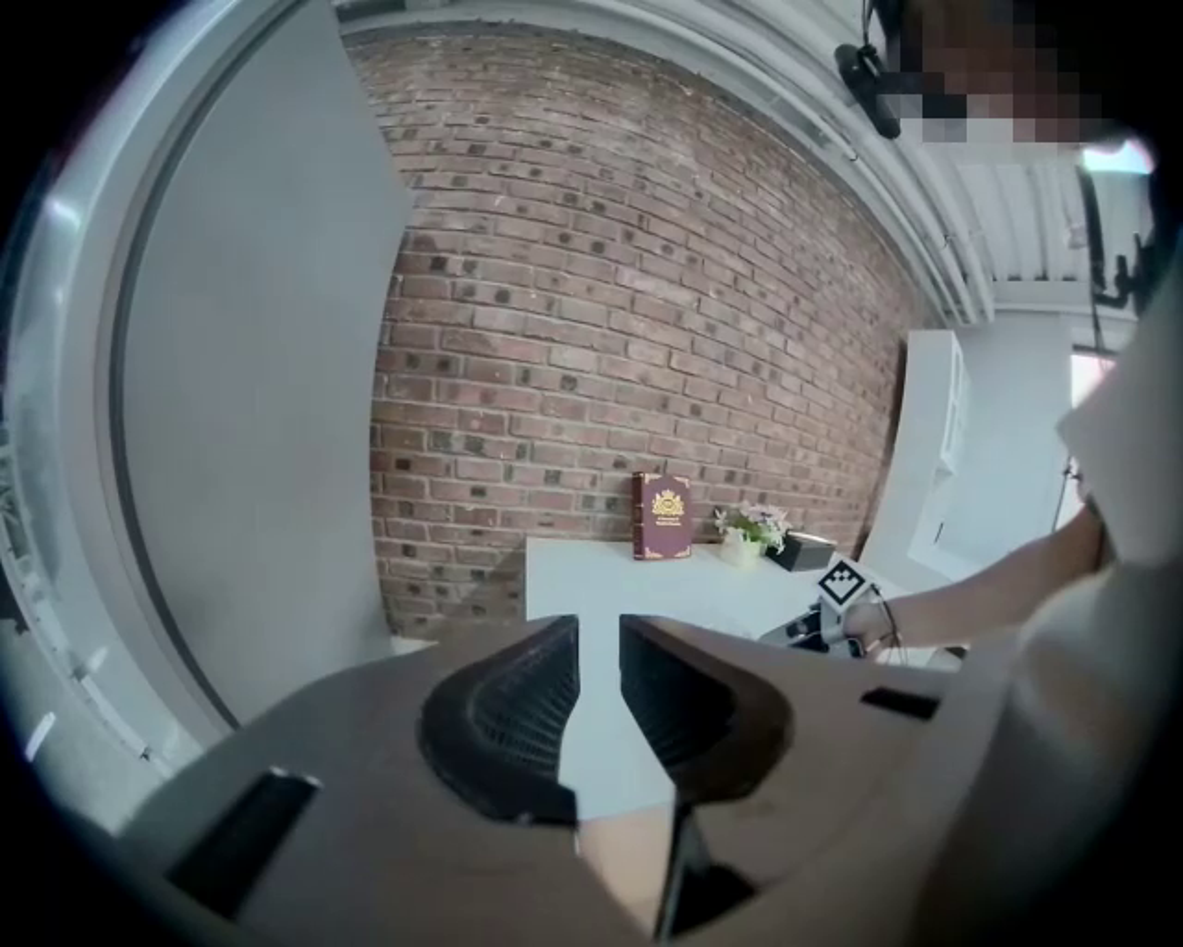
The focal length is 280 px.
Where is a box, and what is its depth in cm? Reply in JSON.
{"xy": [662, 531], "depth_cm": 68.7}
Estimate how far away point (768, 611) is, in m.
0.523
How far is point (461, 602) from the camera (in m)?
0.705
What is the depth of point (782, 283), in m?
0.723
